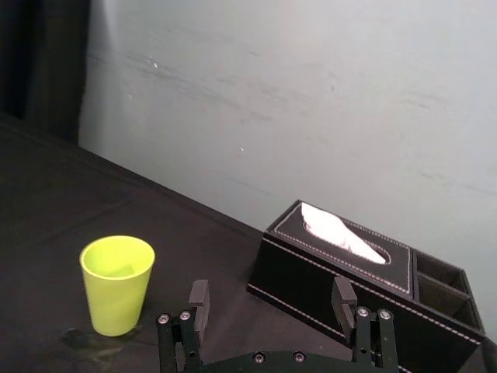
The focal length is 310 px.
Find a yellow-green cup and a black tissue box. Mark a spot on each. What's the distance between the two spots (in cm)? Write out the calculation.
Yellow-green cup: at (116, 263), depth ~ 31.6 cm
Black tissue box: at (425, 291), depth ~ 36.0 cm
Gap across the image ~ 34.9 cm
Depth gap = 36.0 - 31.6 = 4.4 cm
Straight-line distance = sqrt(gap across the image**2 + depth gap**2) = sqrt(34.9**2 + 4.4**2) = 35.2 cm
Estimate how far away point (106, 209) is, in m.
0.490
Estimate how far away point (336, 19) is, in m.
0.626
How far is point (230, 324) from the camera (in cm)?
34.7
